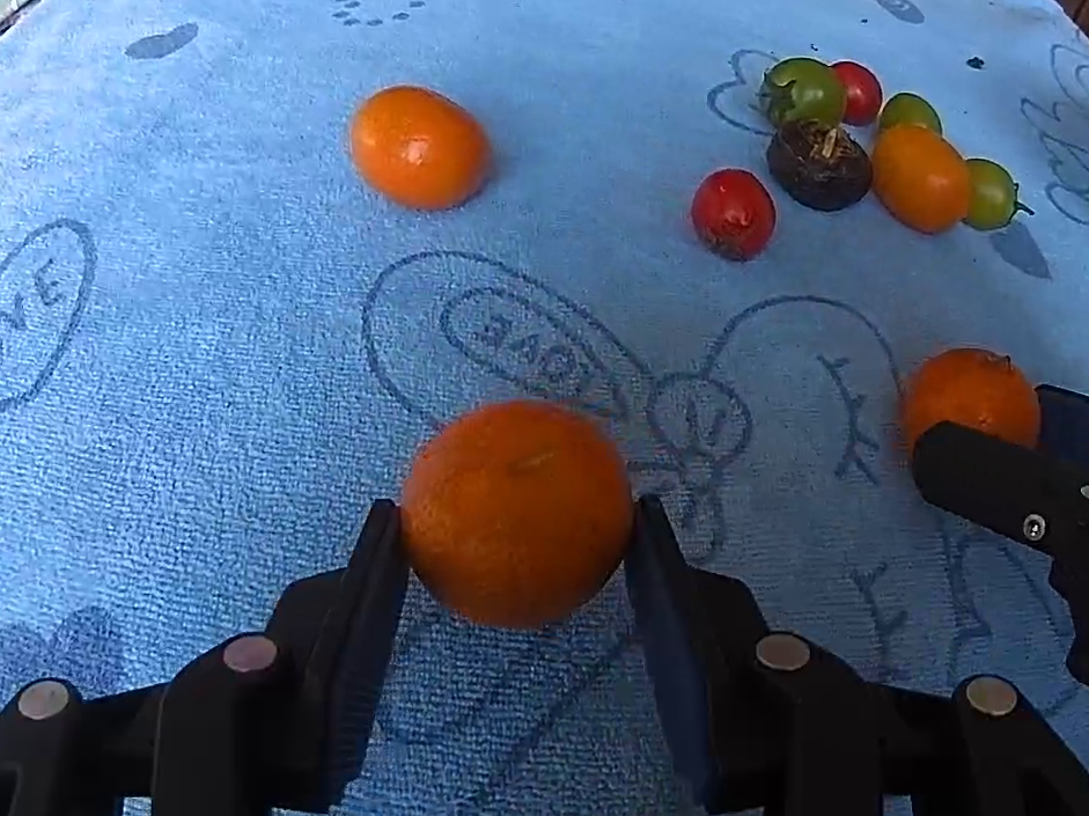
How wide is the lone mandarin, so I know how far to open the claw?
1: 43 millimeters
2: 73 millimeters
1

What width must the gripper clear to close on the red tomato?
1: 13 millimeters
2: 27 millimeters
2

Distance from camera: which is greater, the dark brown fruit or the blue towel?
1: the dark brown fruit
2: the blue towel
1

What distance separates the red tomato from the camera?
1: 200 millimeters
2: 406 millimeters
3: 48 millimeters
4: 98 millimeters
1

